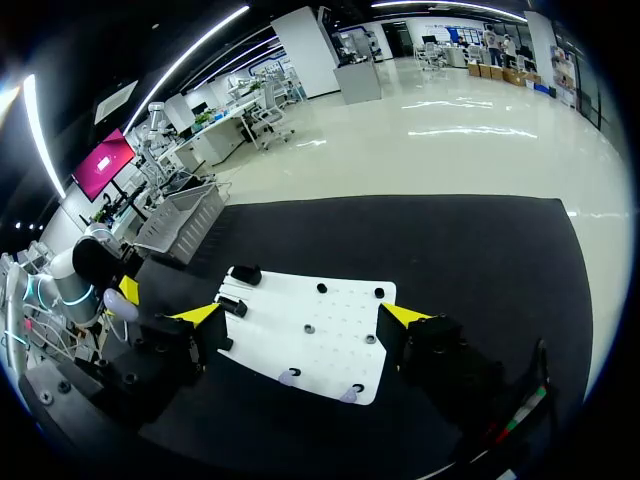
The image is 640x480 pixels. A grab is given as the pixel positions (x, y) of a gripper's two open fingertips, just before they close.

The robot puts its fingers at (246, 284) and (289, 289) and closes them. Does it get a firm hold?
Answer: No

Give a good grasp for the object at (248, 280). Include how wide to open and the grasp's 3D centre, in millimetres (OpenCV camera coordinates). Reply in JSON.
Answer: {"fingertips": [[264, 266], [264, 290]], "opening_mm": 48, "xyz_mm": [-71, 73, 339]}

